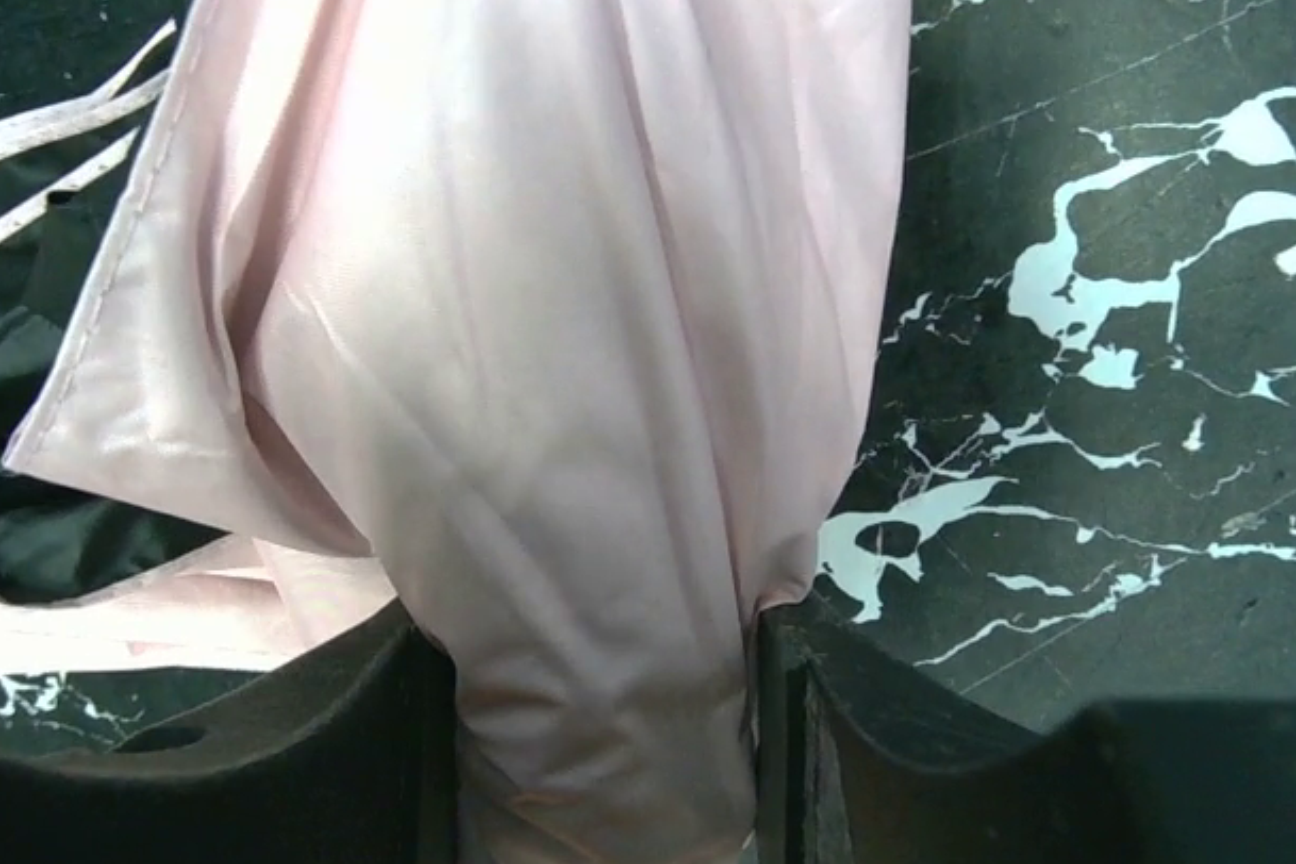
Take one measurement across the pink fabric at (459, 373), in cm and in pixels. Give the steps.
True size: about 8.8 cm
Edges: (94, 272), (844, 480)
Size in the image = sqrt((844 - 94)^2 + (480 - 272)^2) = 778 px
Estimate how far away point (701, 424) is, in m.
0.097
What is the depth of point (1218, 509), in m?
0.134
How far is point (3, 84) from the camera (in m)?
0.166
